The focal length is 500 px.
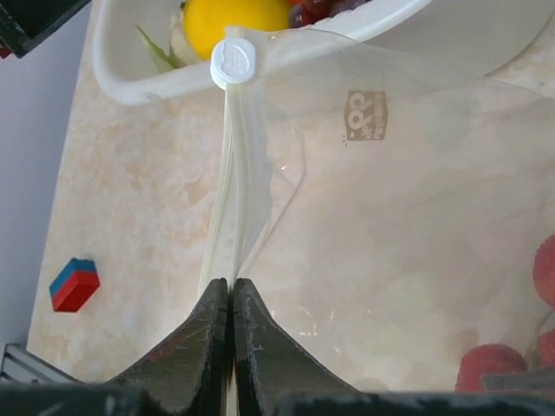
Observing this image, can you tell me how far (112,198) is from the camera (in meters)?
0.623

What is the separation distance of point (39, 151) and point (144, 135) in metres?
0.272

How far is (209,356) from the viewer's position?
8.7 centimetres

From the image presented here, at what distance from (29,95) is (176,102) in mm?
329

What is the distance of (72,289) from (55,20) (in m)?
0.425

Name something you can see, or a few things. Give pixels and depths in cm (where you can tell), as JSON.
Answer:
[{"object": "zipper", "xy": [228, 194]}, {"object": "red-and-blue block", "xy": [74, 283], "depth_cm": 59.0}]

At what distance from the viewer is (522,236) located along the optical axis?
30.5 centimetres

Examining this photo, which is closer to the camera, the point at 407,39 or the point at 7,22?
the point at 7,22

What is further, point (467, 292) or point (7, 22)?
point (467, 292)

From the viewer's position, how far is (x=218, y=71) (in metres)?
0.157

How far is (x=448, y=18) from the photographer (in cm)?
25.7

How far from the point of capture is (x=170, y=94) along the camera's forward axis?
1.070 feet

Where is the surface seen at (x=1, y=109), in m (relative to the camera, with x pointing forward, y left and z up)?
(0.721, 0.415, 0.148)

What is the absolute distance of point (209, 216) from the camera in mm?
500

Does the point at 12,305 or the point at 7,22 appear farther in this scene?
the point at 12,305

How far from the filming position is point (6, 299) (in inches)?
28.96

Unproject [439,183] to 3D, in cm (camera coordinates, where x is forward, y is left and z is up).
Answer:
(33.4, -10.6, 1.6)

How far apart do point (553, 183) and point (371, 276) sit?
0.122m
